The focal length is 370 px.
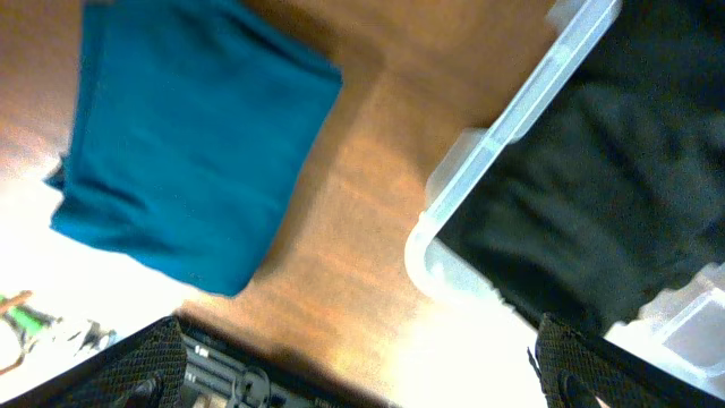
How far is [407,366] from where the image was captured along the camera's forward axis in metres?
0.394

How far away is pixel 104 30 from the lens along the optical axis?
0.268 metres

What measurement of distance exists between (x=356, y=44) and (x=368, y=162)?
0.097 metres

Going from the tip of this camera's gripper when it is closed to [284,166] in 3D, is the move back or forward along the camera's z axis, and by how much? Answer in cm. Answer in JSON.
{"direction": "forward", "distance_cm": 19.3}

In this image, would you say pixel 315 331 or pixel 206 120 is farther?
pixel 315 331

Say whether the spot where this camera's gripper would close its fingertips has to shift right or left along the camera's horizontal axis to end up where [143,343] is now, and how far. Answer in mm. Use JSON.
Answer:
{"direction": "left", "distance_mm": 46}

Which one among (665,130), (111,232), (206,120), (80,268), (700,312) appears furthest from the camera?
(80,268)

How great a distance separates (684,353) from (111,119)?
569 mm

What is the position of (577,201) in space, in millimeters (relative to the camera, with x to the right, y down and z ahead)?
(141, -3, 242)

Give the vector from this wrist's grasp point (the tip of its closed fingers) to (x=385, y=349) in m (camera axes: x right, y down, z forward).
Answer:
(0.024, 0.120, 0.295)

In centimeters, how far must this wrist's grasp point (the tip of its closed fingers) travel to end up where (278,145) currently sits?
21.0

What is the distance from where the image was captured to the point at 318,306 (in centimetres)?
37.9

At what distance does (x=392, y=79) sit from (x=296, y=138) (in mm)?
95

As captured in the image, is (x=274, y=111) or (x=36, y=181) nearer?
(x=274, y=111)

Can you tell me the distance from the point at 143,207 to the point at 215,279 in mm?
87

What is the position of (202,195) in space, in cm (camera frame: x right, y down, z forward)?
(-13.1, -0.8, 29.7)

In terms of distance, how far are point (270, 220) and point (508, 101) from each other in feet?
0.723

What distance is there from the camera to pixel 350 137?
1.054 ft

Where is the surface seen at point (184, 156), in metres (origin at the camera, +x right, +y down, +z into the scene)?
(-0.142, -0.038, 0.289)

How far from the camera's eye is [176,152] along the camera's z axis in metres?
0.289

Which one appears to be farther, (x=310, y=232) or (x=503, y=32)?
(x=310, y=232)

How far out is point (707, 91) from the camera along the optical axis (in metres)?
0.210

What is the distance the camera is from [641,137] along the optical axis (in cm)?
22.5

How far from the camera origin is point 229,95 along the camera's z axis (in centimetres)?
26.9

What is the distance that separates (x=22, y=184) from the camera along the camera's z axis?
0.360 metres

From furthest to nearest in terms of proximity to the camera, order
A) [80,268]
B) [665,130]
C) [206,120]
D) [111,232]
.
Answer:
[80,268]
[111,232]
[206,120]
[665,130]

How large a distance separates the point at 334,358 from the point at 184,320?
169 mm
